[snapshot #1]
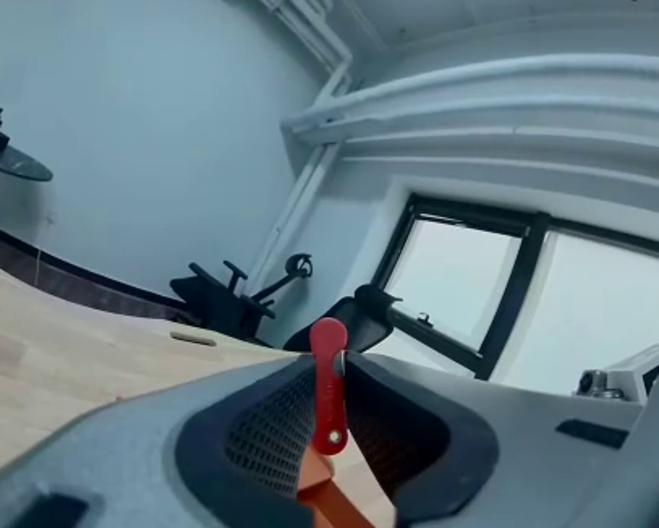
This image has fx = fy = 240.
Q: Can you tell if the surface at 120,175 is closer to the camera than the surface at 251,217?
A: yes
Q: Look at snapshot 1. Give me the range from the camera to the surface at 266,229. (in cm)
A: 225 cm
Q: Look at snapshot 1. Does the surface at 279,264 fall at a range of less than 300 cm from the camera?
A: yes
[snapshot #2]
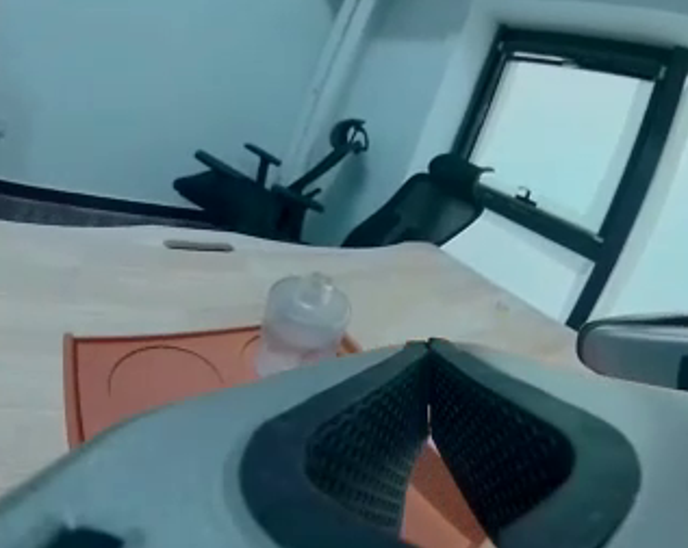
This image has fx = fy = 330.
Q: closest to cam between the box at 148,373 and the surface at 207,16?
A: the box at 148,373
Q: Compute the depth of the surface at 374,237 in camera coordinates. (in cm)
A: 132 cm
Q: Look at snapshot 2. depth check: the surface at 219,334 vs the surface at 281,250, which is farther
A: the surface at 281,250
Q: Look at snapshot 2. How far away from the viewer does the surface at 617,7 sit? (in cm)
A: 64 cm
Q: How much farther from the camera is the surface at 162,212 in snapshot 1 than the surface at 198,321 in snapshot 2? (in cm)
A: 124 cm
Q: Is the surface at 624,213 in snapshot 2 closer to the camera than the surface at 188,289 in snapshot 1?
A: yes
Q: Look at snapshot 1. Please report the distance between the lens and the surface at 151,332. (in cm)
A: 46 cm
